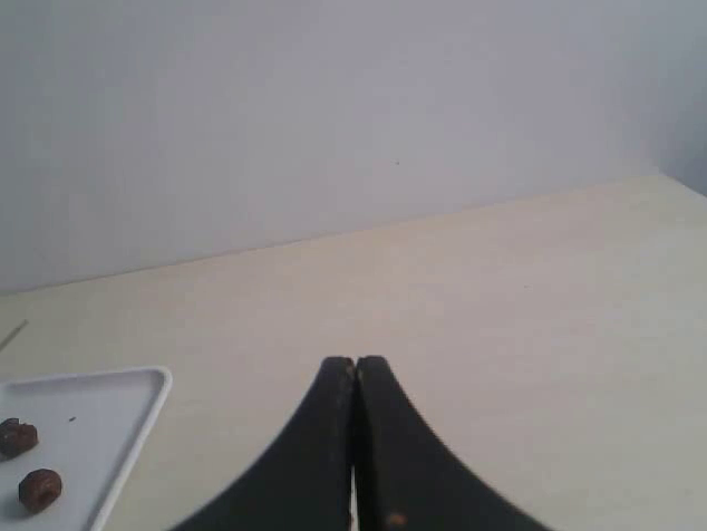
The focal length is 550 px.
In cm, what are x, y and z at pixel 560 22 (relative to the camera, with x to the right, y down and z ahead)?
(21.4, -25.1, 56.4)

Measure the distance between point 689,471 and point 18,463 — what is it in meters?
0.47

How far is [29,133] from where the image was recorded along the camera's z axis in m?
0.61

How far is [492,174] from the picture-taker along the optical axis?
0.65m

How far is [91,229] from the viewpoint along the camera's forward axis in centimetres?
67.1

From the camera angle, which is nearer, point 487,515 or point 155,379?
point 487,515

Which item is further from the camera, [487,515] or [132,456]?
[132,456]

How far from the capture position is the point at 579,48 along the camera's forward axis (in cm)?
57.9

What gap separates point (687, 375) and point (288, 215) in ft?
1.45

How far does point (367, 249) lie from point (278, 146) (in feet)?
0.52

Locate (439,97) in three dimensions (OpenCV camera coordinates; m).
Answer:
(0.095, -0.185, 0.600)

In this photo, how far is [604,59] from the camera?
1.923ft

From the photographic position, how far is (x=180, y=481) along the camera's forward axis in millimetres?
397

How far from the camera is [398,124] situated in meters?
0.61

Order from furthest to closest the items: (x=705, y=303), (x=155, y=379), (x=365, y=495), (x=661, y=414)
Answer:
(x=155, y=379) > (x=705, y=303) > (x=661, y=414) > (x=365, y=495)

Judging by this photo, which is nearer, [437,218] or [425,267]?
[425,267]

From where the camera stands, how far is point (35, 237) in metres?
0.67

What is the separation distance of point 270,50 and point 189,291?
0.28 meters

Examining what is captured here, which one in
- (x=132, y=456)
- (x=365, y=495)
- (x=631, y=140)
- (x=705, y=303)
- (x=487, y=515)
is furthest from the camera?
(x=631, y=140)

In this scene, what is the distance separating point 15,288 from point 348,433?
0.75 meters

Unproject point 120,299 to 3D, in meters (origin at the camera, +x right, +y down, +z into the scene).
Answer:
(-0.271, 0.039, 0.647)

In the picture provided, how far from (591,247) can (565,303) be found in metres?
0.10

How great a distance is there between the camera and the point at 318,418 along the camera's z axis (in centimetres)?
9.0
